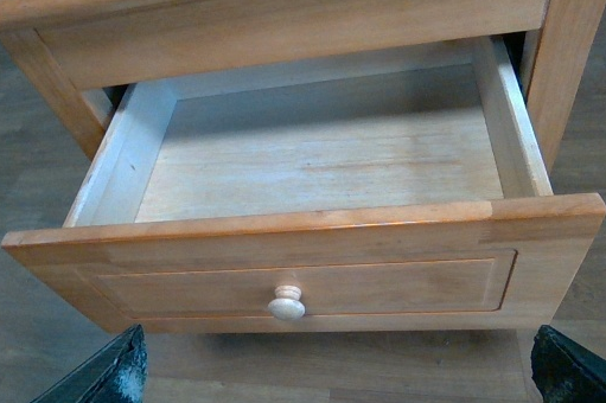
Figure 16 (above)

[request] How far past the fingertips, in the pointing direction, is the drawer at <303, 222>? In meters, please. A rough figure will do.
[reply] 0.16 meters
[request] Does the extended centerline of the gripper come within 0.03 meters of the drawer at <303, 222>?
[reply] no
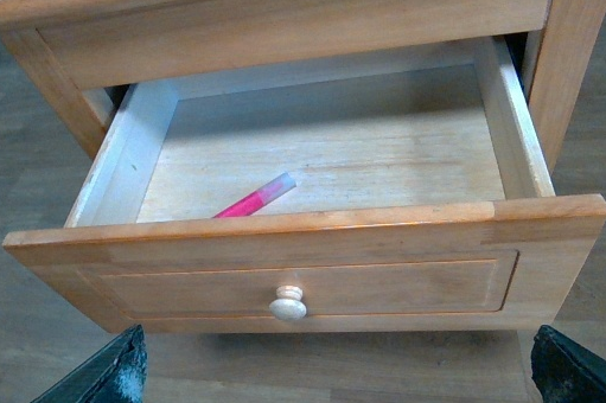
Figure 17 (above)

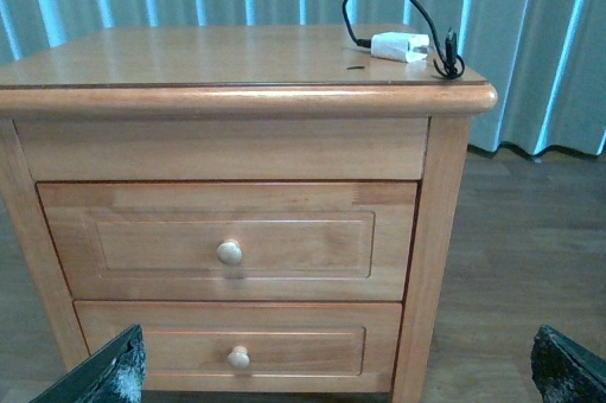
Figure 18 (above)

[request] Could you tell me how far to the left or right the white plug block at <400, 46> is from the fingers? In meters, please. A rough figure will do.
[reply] right 0.10 meters
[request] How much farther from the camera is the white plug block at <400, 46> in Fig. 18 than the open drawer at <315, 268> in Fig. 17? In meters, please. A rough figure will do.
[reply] 0.17 meters
